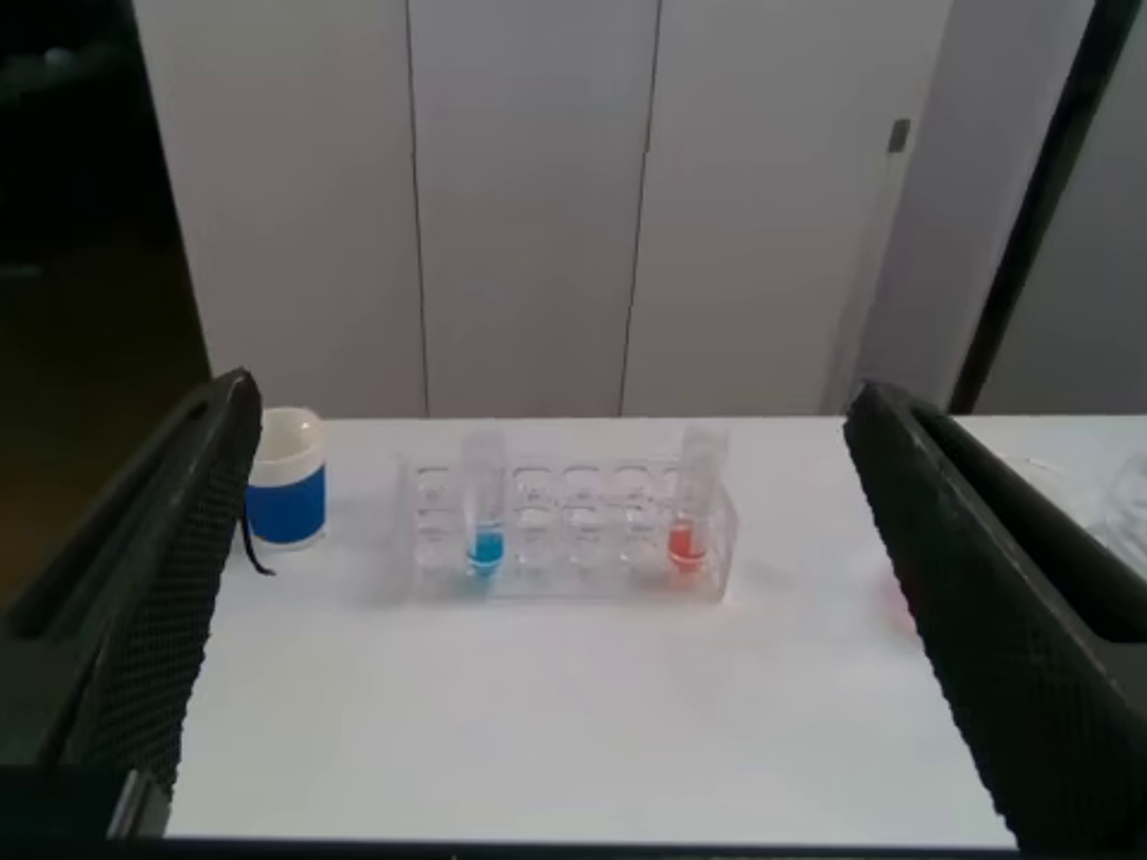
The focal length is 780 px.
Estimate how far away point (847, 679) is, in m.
0.495
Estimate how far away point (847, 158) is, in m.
1.107
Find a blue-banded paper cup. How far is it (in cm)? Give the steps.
Position in the image: (285, 493)
Edge pixels: (285, 409), (285, 545)
Apparent size = 545 - 409 = 136 px
Actual size ≈ 10.4 cm
Distance from the camera = focal length · actual size / apparent size = 780 · 10.4 / 136 = 59.6 cm
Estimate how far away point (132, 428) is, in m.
2.176
